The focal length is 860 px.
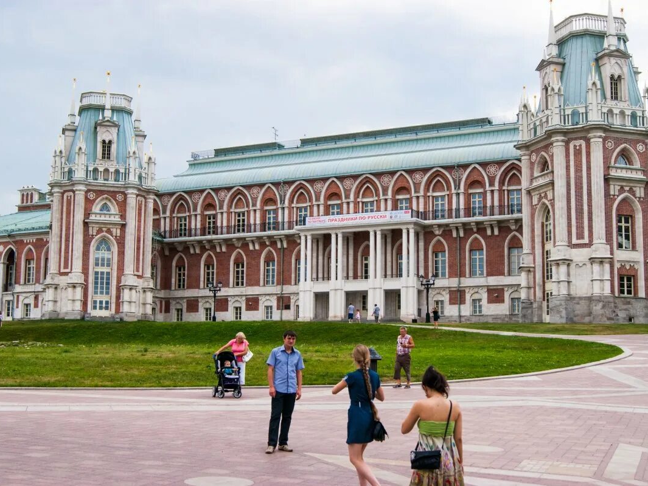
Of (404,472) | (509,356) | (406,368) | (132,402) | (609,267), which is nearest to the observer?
(404,472)

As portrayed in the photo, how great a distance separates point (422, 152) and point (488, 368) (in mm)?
43044

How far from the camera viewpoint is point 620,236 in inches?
2094

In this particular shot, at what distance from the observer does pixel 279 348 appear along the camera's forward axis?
1372 cm

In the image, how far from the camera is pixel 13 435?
1414cm

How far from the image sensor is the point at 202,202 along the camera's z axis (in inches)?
2999

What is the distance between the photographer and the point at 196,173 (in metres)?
79.3

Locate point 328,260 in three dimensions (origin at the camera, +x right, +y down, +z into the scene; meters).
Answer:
(0.34, 1.35, 68.00)

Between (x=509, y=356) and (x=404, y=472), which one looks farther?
(x=509, y=356)

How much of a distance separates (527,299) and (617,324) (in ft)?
28.3

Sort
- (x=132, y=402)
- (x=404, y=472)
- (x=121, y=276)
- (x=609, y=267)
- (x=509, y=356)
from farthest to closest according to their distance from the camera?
1. (x=121, y=276)
2. (x=609, y=267)
3. (x=509, y=356)
4. (x=132, y=402)
5. (x=404, y=472)

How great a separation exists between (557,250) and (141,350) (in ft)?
92.9

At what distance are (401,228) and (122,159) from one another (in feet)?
75.1

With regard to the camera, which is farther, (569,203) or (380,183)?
(380,183)

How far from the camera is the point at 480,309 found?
6327 centimetres

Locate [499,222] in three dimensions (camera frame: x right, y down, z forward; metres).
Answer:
(12.98, -1.49, 63.41)

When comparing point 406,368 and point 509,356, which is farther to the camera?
point 509,356

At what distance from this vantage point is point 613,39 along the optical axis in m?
55.9

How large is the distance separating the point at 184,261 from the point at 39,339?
2639 centimetres

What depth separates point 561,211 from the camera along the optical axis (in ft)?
175

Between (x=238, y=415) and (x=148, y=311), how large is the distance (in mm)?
51250

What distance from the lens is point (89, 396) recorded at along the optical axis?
842 inches

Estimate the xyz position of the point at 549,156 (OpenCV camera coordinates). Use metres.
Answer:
(14.53, -5.58, 55.21)
